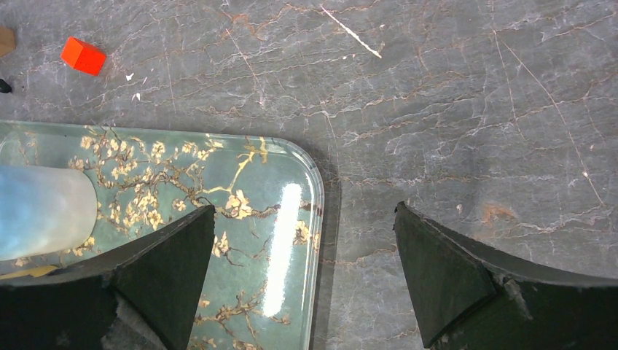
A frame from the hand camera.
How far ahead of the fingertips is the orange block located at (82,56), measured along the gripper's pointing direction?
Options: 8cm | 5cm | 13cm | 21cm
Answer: 21cm
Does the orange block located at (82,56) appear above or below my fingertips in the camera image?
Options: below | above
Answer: above
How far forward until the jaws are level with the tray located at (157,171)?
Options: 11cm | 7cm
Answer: 11cm
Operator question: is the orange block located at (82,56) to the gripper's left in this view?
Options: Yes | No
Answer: Yes
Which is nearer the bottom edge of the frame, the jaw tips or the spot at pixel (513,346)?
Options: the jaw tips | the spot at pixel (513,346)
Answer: the spot at pixel (513,346)
